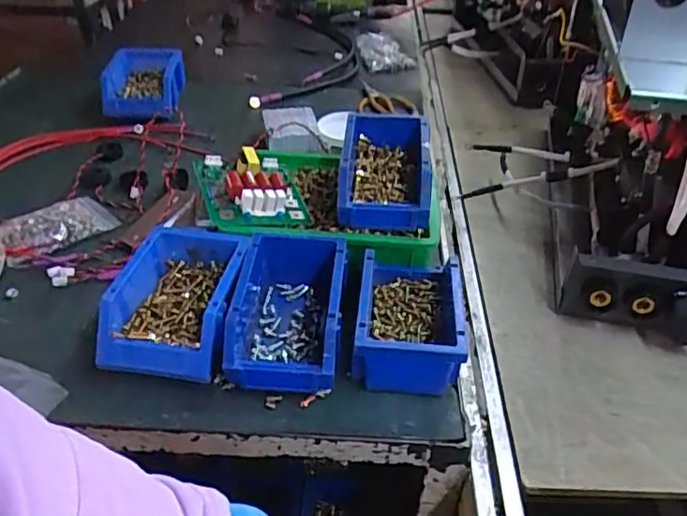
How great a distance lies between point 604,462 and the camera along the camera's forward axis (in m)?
0.520

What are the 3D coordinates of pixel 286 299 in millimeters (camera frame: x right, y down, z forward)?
(-63, 46, 637)

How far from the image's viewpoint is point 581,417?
0.555 m

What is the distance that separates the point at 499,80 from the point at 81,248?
85.1cm

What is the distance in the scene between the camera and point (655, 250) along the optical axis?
0.602 m

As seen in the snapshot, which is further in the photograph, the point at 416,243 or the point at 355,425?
the point at 416,243

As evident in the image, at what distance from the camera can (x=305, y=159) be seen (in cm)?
76.9

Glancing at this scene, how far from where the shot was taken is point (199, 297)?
1.966ft

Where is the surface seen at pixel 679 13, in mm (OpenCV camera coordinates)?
(301, -219, 494)

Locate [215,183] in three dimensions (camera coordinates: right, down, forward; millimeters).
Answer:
(-151, -88, 683)

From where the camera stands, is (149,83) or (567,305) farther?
(149,83)

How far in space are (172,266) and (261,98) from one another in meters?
0.499

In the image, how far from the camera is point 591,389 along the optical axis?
0.583m

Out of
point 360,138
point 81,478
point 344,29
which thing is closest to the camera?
point 81,478

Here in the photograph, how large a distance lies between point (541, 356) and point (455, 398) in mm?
127

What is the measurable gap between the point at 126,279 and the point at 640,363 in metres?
0.547

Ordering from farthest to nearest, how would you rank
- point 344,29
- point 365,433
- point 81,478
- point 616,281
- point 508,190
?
point 344,29 → point 508,190 → point 616,281 → point 365,433 → point 81,478

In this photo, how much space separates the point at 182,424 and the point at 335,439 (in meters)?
0.139

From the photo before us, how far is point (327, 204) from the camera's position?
27.87 inches

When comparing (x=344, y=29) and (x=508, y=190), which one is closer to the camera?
(x=508, y=190)

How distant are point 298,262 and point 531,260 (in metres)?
0.328

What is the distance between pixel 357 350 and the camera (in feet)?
1.673

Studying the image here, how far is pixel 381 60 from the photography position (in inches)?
48.31
